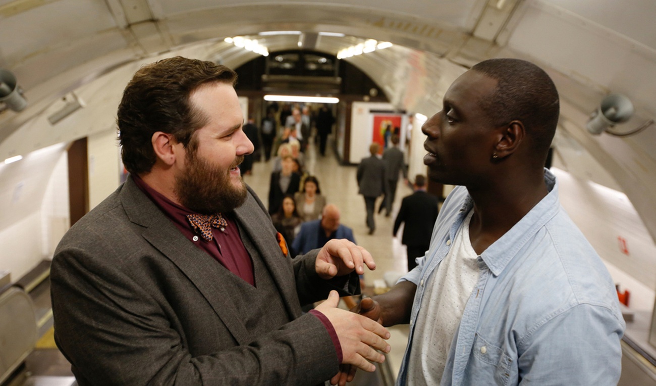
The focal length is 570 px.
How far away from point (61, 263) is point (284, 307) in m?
0.78

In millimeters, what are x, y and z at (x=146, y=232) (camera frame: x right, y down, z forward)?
(-551, 119, 1720)

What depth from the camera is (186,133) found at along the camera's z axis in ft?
5.88

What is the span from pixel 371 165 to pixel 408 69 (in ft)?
7.56

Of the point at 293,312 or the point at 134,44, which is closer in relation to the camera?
the point at 293,312

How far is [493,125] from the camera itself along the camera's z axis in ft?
5.66

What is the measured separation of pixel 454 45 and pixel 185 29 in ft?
7.59

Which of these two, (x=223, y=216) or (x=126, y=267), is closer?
(x=126, y=267)

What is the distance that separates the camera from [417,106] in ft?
41.8

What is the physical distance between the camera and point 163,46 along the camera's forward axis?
16.2 feet

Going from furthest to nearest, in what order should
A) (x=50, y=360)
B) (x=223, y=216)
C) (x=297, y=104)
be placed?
(x=297, y=104)
(x=50, y=360)
(x=223, y=216)

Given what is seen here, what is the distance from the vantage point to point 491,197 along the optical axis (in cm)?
182

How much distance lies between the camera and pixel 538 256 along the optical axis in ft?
5.36

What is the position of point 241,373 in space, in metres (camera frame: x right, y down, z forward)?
(-0.24, 0.51, 1.60)

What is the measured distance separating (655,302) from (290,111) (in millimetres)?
21515

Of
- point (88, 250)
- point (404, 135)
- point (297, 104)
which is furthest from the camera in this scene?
point (297, 104)

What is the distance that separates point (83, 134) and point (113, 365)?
23.2 feet

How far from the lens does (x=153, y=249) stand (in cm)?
170

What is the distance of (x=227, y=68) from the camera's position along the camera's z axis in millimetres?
1859

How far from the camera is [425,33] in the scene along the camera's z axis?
4.95 m

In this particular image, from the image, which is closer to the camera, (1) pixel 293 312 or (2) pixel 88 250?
(2) pixel 88 250

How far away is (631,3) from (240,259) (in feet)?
9.61

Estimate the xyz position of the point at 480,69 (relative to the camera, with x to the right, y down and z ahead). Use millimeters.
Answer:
(475, -384, 1772)
